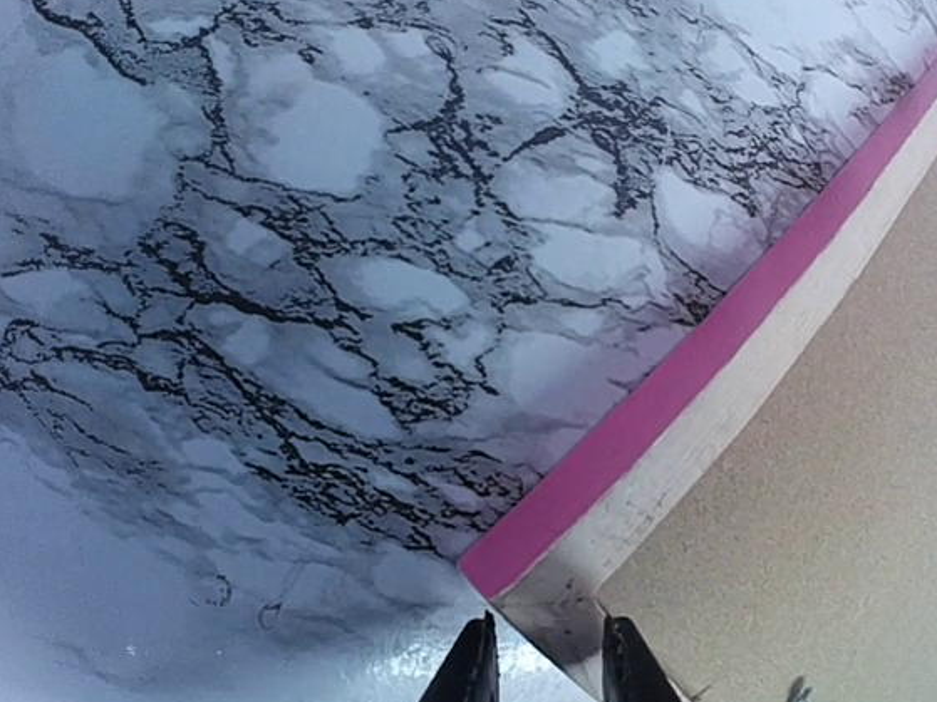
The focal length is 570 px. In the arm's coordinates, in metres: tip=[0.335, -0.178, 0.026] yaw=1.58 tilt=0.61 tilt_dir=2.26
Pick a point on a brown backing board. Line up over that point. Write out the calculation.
Brown backing board: pixel (860, 548)
Where the gripper would land: (550, 644)
Offset right in the image ≈ 0.111 m
Offset up in the image ≈ -0.013 m (measured in the arm's xy plane; from this camera angle, the point appears above the landing spot)
Image right, in the arm's axes = (cos(yaw), sin(yaw)) = (cos(1.58), sin(1.58)) = (-0.009, 1.000)
Image up, in the arm's axes = (-sin(yaw), cos(yaw)) = (-1.000, -0.009)
Move = offset right × image right + offset up × image up = 0.111 × (-0.009, 1.000) + (-0.013) × (-1.000, -0.009) = (0.012, 0.111) m
Target = tip + move = (0.335, -0.178) + (0.012, 0.111) = (0.347, -0.067) m
Distance to move = √(0.012² + 0.111²) = 0.112 m
Already lined up (within 0.02 m)? 0.112 ≥ 0.02, so no
